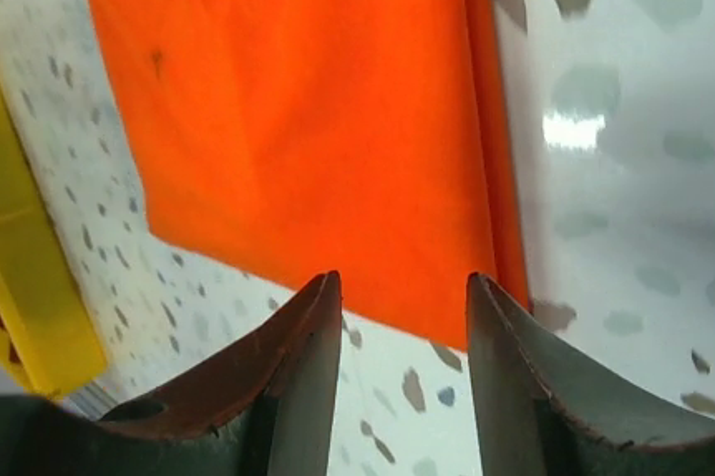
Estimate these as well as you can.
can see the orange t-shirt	true
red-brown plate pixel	no red-brown plate in view
